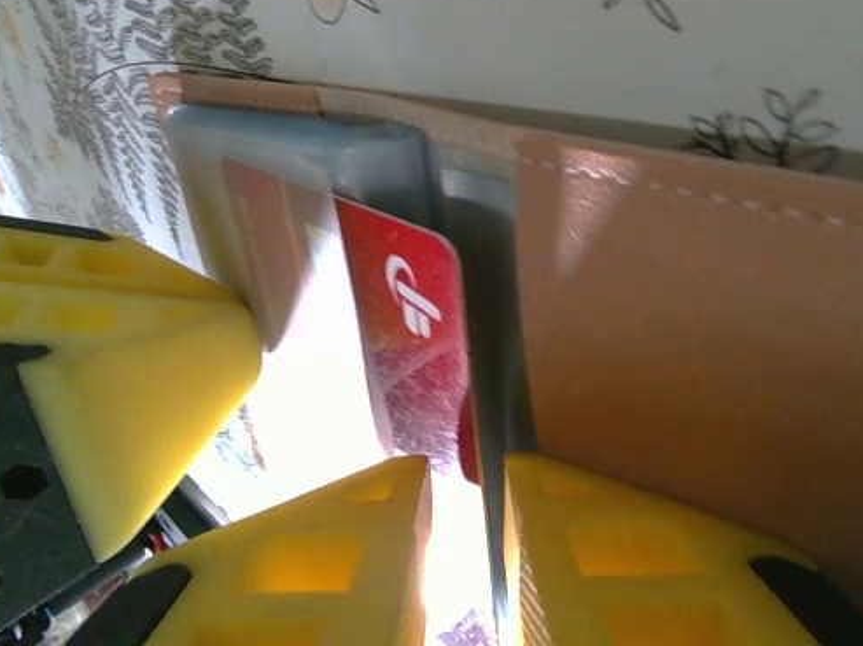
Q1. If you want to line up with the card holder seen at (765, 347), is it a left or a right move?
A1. Right, judging by the image.

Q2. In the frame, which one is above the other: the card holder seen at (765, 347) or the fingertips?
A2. In the frame, the card holder seen at (765, 347) is above the fingertips.

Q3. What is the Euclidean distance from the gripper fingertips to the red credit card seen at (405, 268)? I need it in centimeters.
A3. Distance is 3.2 centimeters.

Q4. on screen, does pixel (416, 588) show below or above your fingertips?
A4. In the photo, pixel (416, 588) is below the fingertips.

